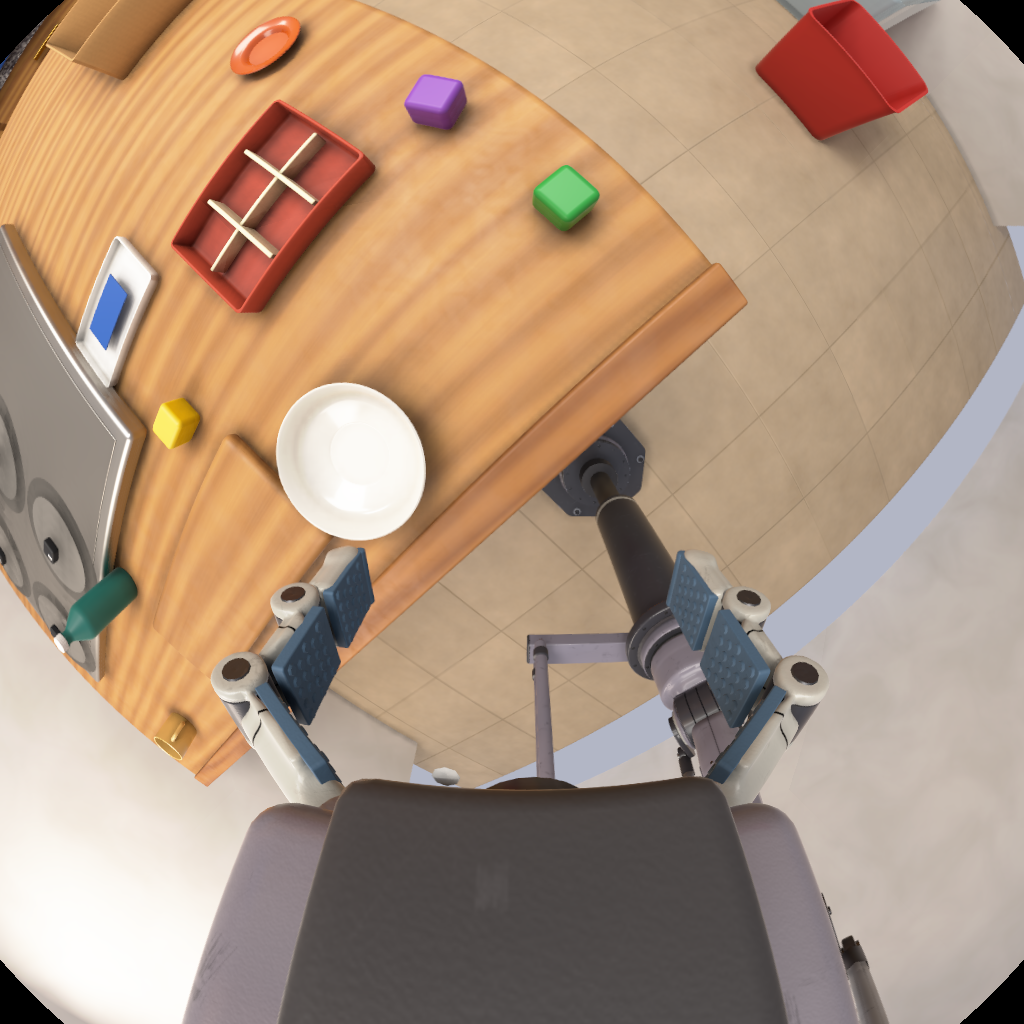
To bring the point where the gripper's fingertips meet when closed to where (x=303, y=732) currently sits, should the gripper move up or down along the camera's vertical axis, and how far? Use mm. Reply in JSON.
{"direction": "down", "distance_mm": 21}

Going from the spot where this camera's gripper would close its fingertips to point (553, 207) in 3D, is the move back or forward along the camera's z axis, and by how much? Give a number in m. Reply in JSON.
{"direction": "forward", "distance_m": 0.169}

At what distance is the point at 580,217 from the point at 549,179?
0.05 metres

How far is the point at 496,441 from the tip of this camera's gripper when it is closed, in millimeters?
331

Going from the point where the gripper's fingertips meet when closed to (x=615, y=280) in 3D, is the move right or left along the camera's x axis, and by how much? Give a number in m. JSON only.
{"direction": "right", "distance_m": 0.106}

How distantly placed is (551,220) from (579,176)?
58mm

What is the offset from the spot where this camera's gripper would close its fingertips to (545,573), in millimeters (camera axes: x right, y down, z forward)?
(127, 217, 1442)

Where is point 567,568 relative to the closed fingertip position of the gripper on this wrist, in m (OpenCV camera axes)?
(0.212, 0.197, 1.432)

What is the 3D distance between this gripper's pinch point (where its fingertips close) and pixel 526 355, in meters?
0.33

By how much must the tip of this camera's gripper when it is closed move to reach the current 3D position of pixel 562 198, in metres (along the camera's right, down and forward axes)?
(0.044, -0.313, 0.163)

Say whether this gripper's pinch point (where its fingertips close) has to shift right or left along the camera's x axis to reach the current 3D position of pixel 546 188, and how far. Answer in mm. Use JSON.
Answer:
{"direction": "right", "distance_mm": 29}

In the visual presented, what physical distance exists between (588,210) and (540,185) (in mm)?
56

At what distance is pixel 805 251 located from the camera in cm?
102.1

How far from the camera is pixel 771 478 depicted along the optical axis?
1.40 metres

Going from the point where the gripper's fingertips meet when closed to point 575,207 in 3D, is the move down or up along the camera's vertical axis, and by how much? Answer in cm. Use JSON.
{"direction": "up", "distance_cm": 30.5}

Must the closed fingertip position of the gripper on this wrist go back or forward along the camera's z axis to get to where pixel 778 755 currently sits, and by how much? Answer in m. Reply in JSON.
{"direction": "back", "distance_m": 0.075}

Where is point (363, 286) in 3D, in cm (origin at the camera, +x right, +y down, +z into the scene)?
(-16.2, -24.6, 38.0)

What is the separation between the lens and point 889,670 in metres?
1.26

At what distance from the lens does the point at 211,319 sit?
1.261 ft

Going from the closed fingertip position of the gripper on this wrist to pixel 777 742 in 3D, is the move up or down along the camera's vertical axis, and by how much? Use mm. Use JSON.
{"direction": "down", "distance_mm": 27}
